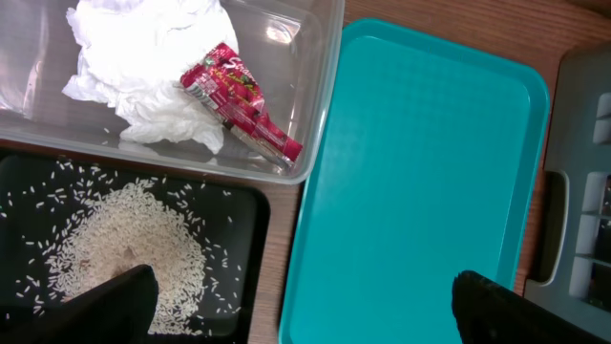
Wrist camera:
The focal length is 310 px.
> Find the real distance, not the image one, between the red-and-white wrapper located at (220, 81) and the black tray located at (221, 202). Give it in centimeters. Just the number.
12.6
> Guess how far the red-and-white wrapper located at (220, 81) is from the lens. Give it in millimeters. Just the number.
293
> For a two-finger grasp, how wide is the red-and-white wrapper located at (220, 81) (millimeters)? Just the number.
46
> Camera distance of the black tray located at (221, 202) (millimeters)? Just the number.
337
